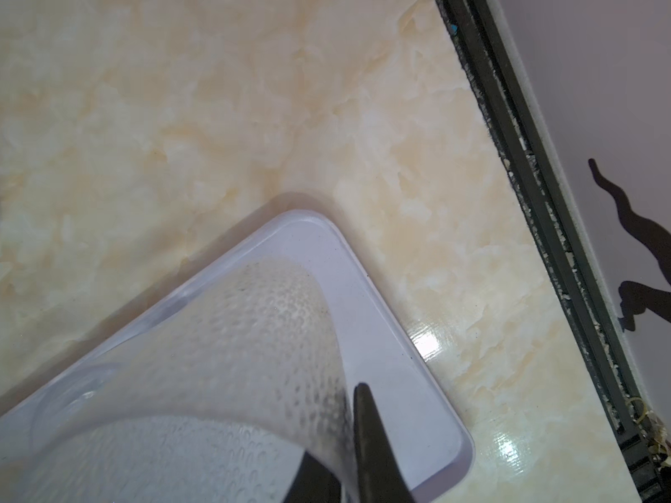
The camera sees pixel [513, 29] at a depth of 23 cm.
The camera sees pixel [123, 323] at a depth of 23 cm.
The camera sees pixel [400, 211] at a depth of 22 cm.
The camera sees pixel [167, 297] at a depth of 22 cm.
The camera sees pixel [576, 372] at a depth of 25 cm.
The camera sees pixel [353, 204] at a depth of 22 cm.
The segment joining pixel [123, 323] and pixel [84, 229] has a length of 7 cm.
